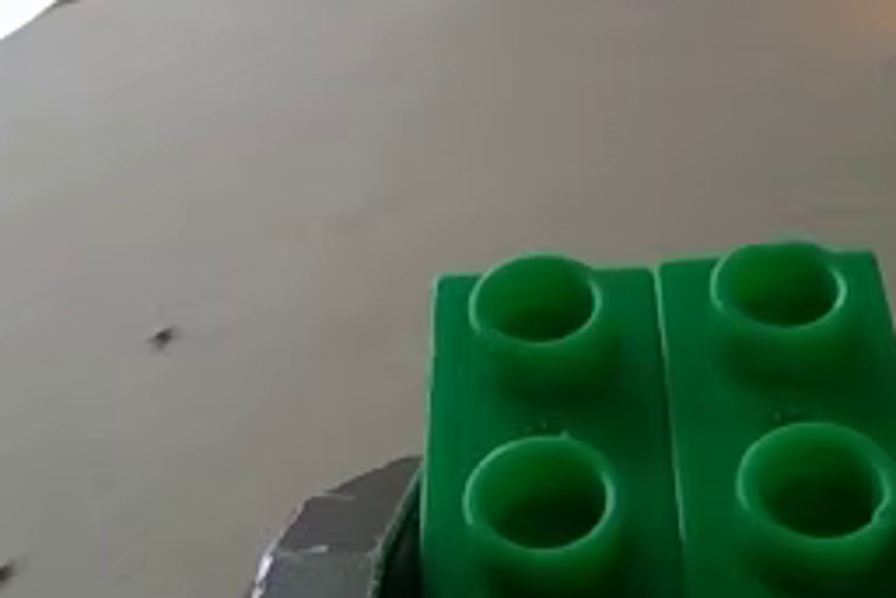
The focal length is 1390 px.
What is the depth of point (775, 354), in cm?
9.0
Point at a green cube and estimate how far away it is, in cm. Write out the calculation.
Location: (547, 508)
Edge pixels: (420, 539), (678, 525)
Span in pixels = sqrt((678 - 420)**2 + (539 - 525)**2) = 258 px
Actual span ~ 1.6 cm
Distance from the camera = focal length * actual span / span in pixels = 1390 * 1.6 / 258 = 8.6 cm
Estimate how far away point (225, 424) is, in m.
0.156
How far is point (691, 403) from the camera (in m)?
0.089
